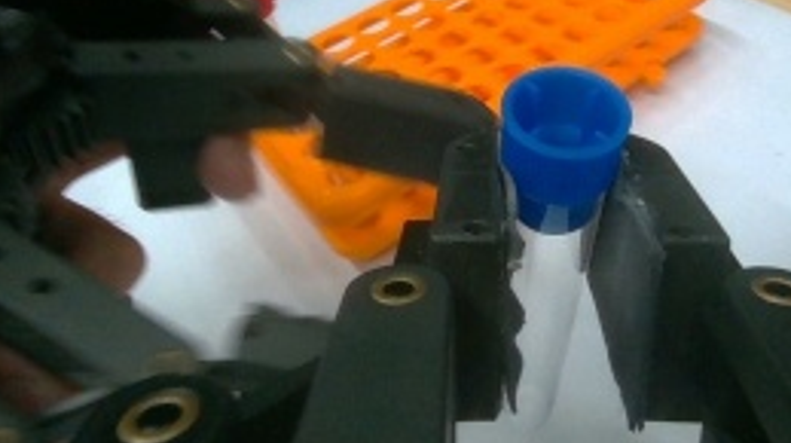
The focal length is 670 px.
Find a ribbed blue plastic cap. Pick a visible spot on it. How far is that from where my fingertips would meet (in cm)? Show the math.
Where the fingertips would meet: at (537, 190), depth ~ 11.2 cm
Ribbed blue plastic cap: at (569, 114), depth ~ 7.8 cm
Forward = object depth - fingertip depth = 7.8 - 11.2 = -3.4 cm
Right of the fingertips ~ 0.1 cm
Down from the fingertips ~ -1.1 cm
Straight-line distance = sqrt(forward**2 + right**2 + down**2) = sqrt((-3.4)**2 + 0.1**2 + (-1.1)**2) = 3.6 cm
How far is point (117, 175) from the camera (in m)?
0.369
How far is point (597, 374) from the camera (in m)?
0.250
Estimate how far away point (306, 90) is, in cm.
14.6
